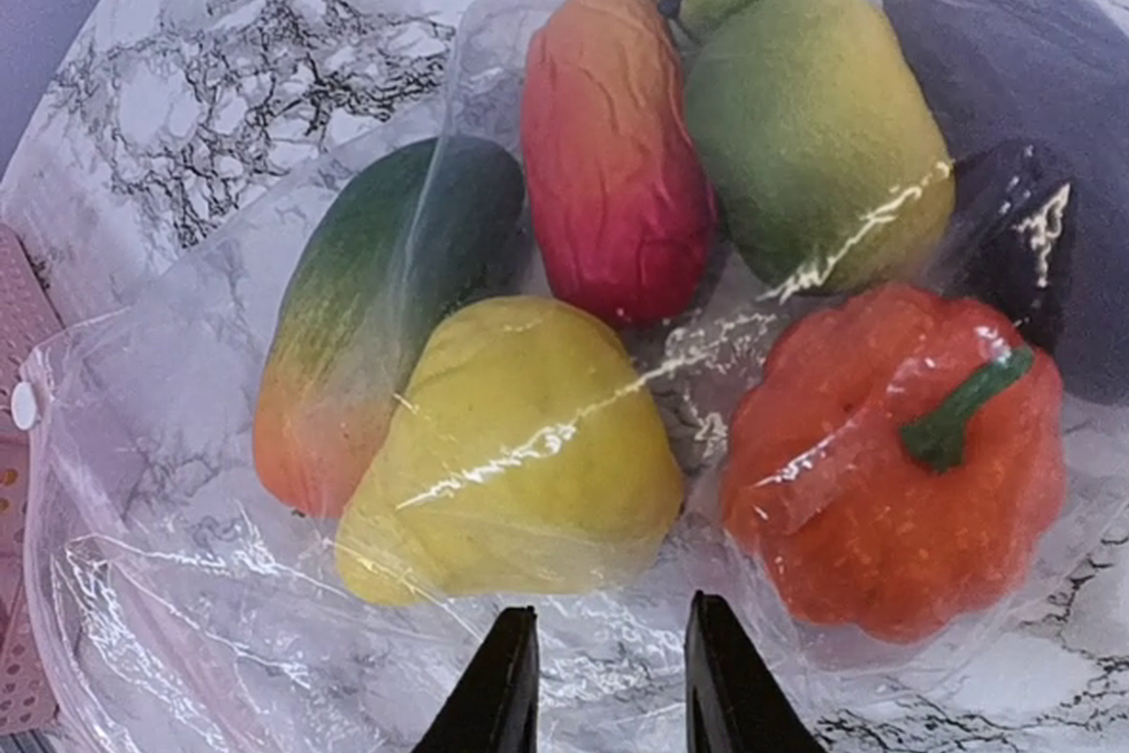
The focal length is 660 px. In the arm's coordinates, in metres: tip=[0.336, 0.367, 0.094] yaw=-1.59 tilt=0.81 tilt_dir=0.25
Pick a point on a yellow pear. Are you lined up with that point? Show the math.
Yellow pear: pixel (505, 448)
Where the gripper would land, going straight down: (687, 574)
Error right in the picture ≈ -0.026 m
Error up in the picture ≈ 0.031 m
Picture right, in the arm's axes = (cos(yaw), sin(yaw)) = (cos(-1.59), sin(-1.59)) = (-0.019, -1.000)
Picture up, in the arm's axes = (-sin(yaw), cos(yaw)) = (1.000, -0.019)
Move = error right × picture right + error up × picture up = -0.026 × (-0.019, -1.000) + 0.031 × (1.000, -0.019) = (0.031, 0.025) m
New position = tip + move = (0.336, 0.367) + (0.031, 0.025) = (0.367, 0.392) m
Distance to move = √(0.031² + 0.025²) = 0.040 m
Lined up (within 0.02 m)? 0.040 ≥ 0.02, so no
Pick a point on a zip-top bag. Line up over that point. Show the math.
Zip-top bag: pixel (172, 476)
Where the gripper would land, going straight down: (687, 574)
Error right in the picture ≈ -0.210 m
Error up in the picture ≈ 0.021 m
Picture right, in the arm's axes = (cos(yaw), sin(yaw)) = (cos(-1.59), sin(-1.59)) = (-0.019, -1.000)
Picture up, in the arm's axes = (-sin(yaw), cos(yaw)) = (1.000, -0.019)
Move = error right × picture right + error up × picture up = -0.210 × (-0.019, -1.000) + 0.021 × (1.000, -0.019) = (0.025, 0.210) m
New position = tip + move = (0.336, 0.367) + (0.025, 0.210) = (0.361, 0.577) m
Distance to move = √(0.025² + 0.210²) = 0.211 m
Lined up to begin with (within 0.02 m)? 0.211 ≥ 0.02, so no
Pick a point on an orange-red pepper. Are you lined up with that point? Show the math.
Orange-red pepper: pixel (898, 457)
Where the gripper would land, going straight down: (687, 574)
Error right in the picture ≈ 0.051 m
Error up in the picture ≈ 0.026 m
Picture right, in the arm's axes = (cos(yaw), sin(yaw)) = (cos(-1.59), sin(-1.59)) = (-0.019, -1.000)
Picture up, in the arm's axes = (-sin(yaw), cos(yaw)) = (1.000, -0.019)
Move = error right × picture right + error up × picture up = 0.051 × (-0.019, -1.000) + 0.026 × (1.000, -0.019) = (0.025, -0.051) m
New position = tip + move = (0.336, 0.367) + (0.025, -0.051) = (0.361, 0.316) m
Distance to move = √(0.025² + (-0.051)²) = 0.057 m
Lined up (within 0.02 m)? 0.057 ≥ 0.02, so no
